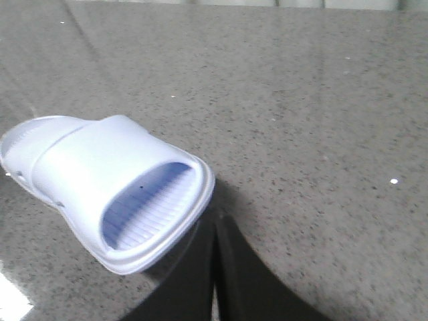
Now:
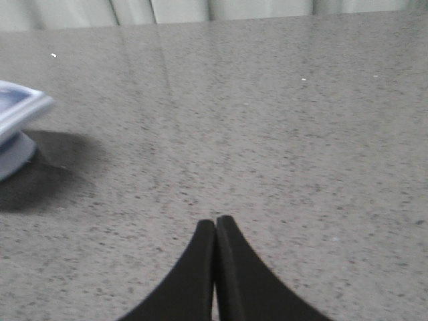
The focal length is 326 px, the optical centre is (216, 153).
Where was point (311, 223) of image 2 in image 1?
out of view
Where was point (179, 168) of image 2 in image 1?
[351, 286]
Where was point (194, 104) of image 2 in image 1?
[373, 171]
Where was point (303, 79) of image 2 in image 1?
out of view
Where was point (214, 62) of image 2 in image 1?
[402, 94]
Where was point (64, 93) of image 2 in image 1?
[214, 114]
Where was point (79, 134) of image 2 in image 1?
[229, 186]
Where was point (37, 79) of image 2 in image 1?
[188, 87]
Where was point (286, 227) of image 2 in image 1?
out of view
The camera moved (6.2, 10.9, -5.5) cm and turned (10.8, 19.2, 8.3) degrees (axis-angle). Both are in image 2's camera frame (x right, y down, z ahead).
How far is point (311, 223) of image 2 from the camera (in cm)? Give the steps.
Same point in image 1: out of view, so can't triangulate
Depth by eye ~ 21.5 cm
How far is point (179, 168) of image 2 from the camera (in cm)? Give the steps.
Same point in image 1: (351, 286)
Lens distortion: small
Corrected for the turn = (351, 286) rotated by (-10.8, -19.2, -8.3) degrees = (263, 335)
Shift in y = 335 - 168 = 167 px
Pixels from centre = 335 - 153 = 182 px
Depth = (focal length * move down - pixels from centre * move ahead) / shift = (326 * 10.9 - 182 * (-5.5)) / 167 = (3553.4 - (-1001)) / 167 = 4554.4 / 167 = 27.3 cm
